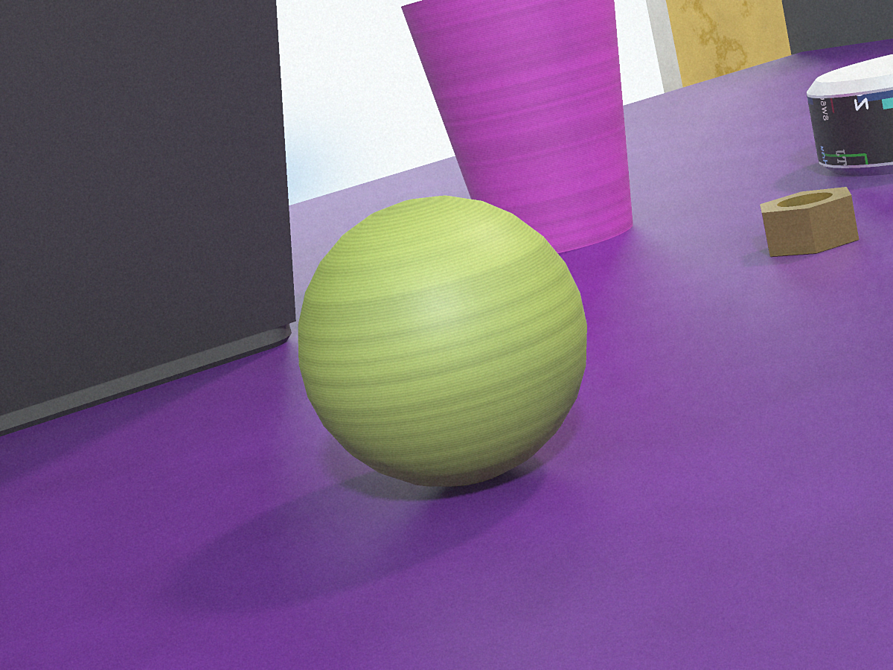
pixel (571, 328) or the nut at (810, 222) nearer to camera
Pixel (571, 328)
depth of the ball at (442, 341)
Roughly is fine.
24 centimeters
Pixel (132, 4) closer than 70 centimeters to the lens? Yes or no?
Yes
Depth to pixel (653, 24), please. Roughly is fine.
562 centimeters
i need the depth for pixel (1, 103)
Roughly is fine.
35 centimeters
